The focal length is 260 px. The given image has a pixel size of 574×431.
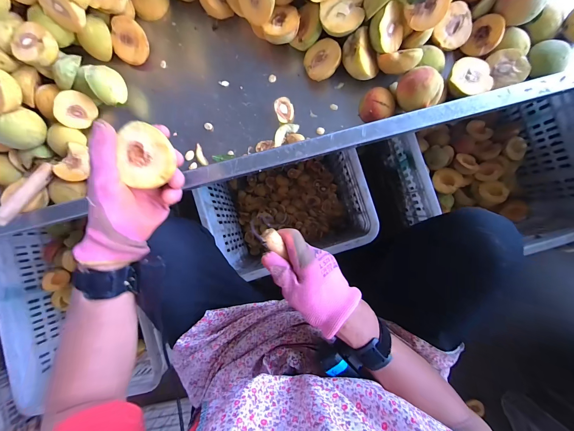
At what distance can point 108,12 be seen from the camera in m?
0.394

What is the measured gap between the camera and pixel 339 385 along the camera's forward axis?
1.007ft

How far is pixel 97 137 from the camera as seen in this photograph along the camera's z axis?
265 mm

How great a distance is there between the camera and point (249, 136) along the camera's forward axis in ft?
1.426

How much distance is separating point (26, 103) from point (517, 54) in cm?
76.8

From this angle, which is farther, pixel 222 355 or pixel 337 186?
pixel 337 186

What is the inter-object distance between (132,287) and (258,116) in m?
0.317

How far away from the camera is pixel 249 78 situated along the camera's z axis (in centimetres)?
43.9

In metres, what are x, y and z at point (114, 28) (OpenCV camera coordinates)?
(-0.277, -0.301, 0.413)

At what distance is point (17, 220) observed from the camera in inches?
15.94

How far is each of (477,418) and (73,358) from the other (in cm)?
48.6

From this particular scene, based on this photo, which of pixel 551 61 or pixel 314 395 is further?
pixel 551 61

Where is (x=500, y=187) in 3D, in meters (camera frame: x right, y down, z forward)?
(0.517, -0.068, 0.622)

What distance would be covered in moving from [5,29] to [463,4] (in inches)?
27.20

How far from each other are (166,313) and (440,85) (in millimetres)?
528

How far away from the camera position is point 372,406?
279mm

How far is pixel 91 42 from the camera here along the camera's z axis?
1.367 feet

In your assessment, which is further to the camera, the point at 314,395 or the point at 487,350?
the point at 487,350

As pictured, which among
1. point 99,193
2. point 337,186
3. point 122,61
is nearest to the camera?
point 99,193

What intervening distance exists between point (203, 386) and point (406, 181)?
0.609 metres

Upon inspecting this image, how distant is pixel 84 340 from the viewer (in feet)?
0.958

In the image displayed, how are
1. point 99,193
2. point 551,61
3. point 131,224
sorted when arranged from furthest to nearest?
point 551,61
point 131,224
point 99,193

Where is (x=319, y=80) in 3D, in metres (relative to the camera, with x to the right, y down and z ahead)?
(0.051, -0.215, 0.408)
